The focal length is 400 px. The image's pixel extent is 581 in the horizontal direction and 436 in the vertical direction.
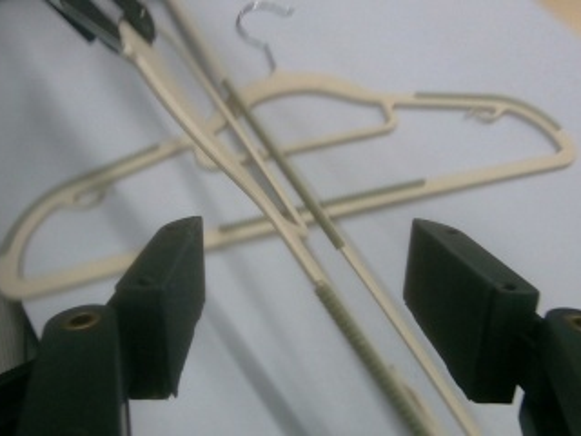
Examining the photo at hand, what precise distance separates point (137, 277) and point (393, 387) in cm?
20.0

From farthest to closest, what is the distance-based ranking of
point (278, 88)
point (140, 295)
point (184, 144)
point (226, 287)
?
1. point (278, 88)
2. point (184, 144)
3. point (226, 287)
4. point (140, 295)

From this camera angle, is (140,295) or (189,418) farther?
(189,418)

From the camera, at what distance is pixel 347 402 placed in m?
0.23

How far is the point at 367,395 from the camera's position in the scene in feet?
0.75

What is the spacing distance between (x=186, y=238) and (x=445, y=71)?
1.060 feet

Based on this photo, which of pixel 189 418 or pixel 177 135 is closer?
pixel 189 418

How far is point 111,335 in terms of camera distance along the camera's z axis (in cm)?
6.2

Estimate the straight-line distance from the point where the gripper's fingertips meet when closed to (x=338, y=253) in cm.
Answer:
15.1

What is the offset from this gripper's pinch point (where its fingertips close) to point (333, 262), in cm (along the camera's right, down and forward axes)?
(2.4, 2.2, 14.5)

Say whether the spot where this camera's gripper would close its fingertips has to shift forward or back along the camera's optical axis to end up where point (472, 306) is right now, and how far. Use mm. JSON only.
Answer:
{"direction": "back", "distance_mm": 36}

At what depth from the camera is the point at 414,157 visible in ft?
0.98

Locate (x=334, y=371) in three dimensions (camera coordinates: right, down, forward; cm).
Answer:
(2.6, 8.9, 23.1)

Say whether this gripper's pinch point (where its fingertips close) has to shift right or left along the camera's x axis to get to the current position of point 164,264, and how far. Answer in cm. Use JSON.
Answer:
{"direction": "left", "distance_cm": 2.8}

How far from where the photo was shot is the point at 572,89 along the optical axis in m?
0.35

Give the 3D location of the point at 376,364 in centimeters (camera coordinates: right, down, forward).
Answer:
(5.0, 8.5, 23.2)

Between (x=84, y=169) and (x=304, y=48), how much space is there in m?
0.20

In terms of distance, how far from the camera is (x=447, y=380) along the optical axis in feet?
0.78

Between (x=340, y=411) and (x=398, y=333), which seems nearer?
(x=340, y=411)

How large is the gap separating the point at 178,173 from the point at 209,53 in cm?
11.3

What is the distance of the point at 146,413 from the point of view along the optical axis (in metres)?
0.21

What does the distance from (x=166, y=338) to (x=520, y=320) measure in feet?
0.21

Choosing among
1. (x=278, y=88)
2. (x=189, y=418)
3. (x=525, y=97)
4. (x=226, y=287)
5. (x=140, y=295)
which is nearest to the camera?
(x=140, y=295)

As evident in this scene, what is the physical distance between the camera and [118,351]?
6.0 cm

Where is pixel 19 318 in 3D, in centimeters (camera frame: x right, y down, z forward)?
(-18.5, 6.9, 25.8)

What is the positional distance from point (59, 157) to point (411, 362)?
0.868 feet

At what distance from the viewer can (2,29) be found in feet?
0.98
